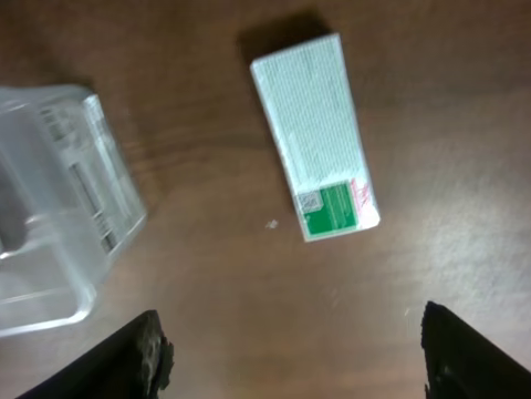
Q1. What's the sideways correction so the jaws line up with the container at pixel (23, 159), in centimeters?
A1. My estimate is 12.1 cm left.

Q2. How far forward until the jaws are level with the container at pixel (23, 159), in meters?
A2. Something like 0.089 m.

